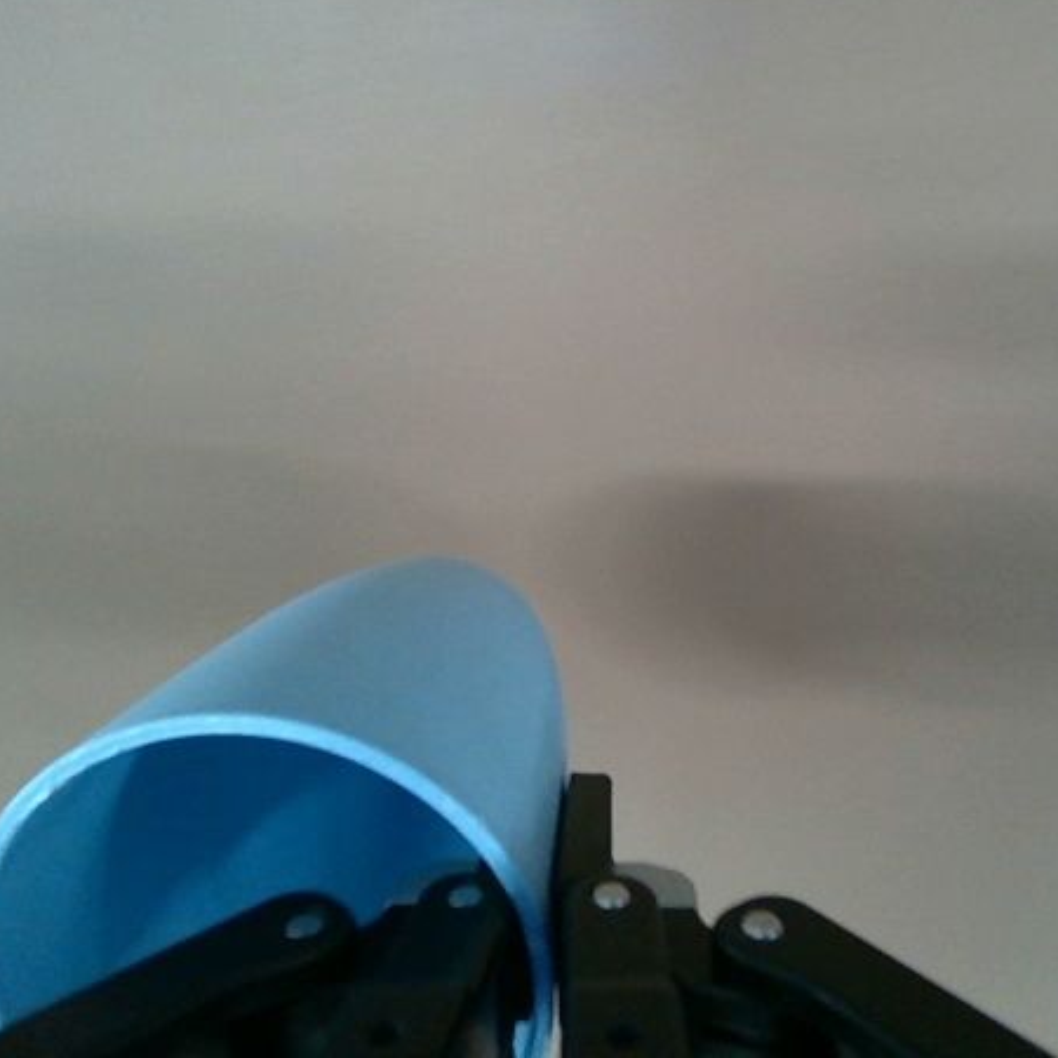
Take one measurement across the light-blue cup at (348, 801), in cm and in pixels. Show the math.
Actual size ≈ 7.1 cm
Opposite edges: (25, 786), (559, 812)
Apparent size = √((559 - 25)² + (812 - 786)²) = 535 px
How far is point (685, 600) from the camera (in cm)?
31.4
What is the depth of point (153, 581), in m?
0.341
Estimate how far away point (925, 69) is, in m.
0.245
